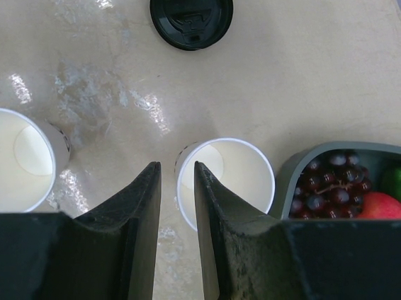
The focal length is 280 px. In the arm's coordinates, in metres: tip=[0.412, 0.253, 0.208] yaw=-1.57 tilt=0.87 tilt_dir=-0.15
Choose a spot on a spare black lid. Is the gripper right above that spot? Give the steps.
Spare black lid: pixel (190, 6)
Going straight down, the gripper lands at: (151, 145)
Error right in the picture ≈ 0.043 m
Error up in the picture ≈ 0.162 m
Picture right, in the arm's axes = (cos(yaw), sin(yaw)) = (cos(-1.57), sin(-1.57)) = (0.001, -1.000)
Picture up, in the arm's axes = (-sin(yaw), cos(yaw)) = (1.000, 0.001)
Move = error right * picture right + error up * picture up = 0.043 * (0.001, -1.000) + 0.162 * (1.000, 0.001) = (0.162, -0.043) m
Target = tip + move = (0.412, 0.253) + (0.162, -0.043) = (0.574, 0.210) m
Length of the move = sqrt(0.162^2 + (-0.043)^2) = 0.168 m
Lined up (within 0.02 m)? 0.168 >= 0.02, so no
